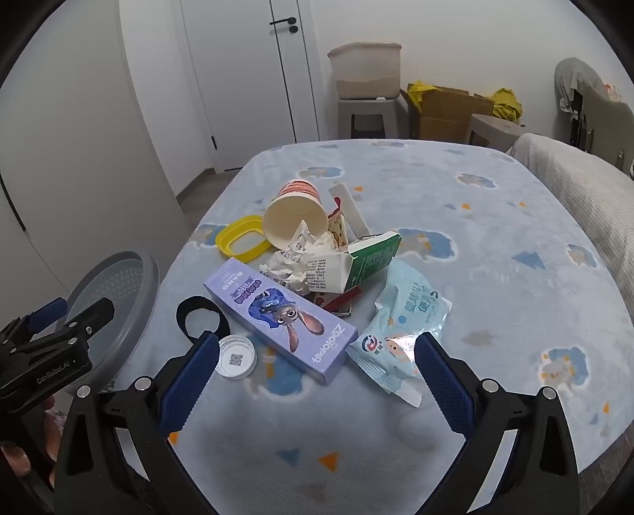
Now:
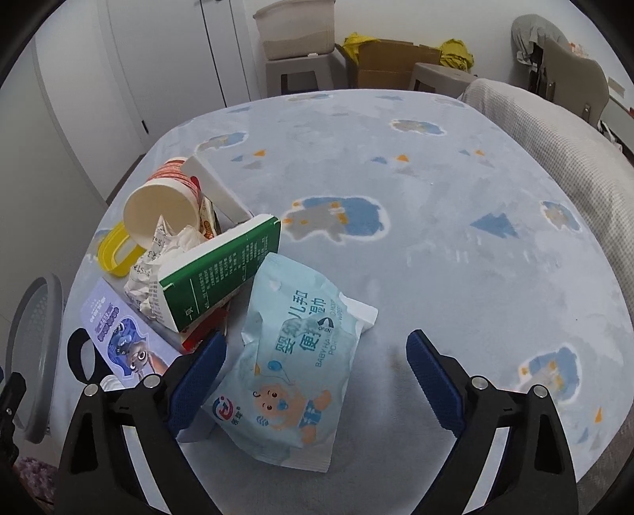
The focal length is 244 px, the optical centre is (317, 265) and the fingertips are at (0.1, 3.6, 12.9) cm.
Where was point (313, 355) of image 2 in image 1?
[424, 315]
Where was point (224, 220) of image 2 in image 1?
[350, 233]
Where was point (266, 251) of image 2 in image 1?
[392, 255]
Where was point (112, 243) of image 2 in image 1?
[228, 236]
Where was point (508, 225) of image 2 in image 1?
[539, 260]
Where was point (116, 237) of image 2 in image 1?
[233, 231]
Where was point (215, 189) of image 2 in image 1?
[351, 209]
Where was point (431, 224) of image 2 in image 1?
[486, 255]
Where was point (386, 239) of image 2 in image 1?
[456, 262]
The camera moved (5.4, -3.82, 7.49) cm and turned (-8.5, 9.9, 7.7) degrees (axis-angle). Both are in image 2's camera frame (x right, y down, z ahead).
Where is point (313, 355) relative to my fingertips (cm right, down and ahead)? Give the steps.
Match in image 1: (424, 315)
Lens distortion: small
Corrected for the turn = (424, 315) rotated by (8.5, -9.9, -7.7) degrees = (379, 265)
Parallax in y = 265 - 355 = -90 px
Pixels from centre = 265 - 265 = 0 px
Depth = (focal length * move down - pixels from centre * move ahead) / parallax = (244 * (-3.82) - 0 * 7.49) / (-90) = (-932.08 - 0) / (-90) = -932.08 / (-90) = 10.4 cm
Right of the camera ≈ -0.2 cm
Down from the camera ≈ 4.0 cm
Offset = (right, down, depth) - fingertips = (-0.2, 4.0, 10.4) - (0.1, 3.6, 12.9) = (-0.3, 0.4, -2.5) cm
Is that point where the fingertips would close? maybe
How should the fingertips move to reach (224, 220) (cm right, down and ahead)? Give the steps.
Match in image 1: (350, 233)
Lens distortion: too large to triangulate
Depth by eye ≈ 20.9 cm
Right of the camera ≈ -8.5 cm
Down from the camera ≈ -4.1 cm
Offset = (right, down, depth) - fingertips = (-8.5, -4.1, 20.9) - (0.1, 3.6, 12.9) = (-8.6, -7.7, 8.0) cm
Is that point where the fingertips would close? no
